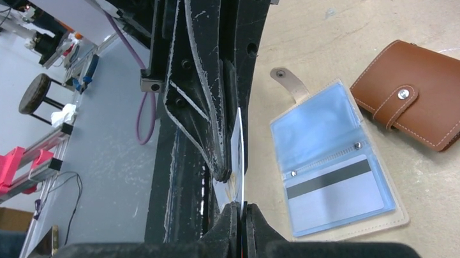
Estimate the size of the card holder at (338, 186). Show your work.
Physical size ≈ 14.8 cm
Opposite edges: (296, 104), (354, 235)
Apparent size = √((354 − 296)² + (235 − 104)²) = 143 px
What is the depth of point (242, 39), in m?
0.168
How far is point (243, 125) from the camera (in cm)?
16.7
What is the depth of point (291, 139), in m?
0.303
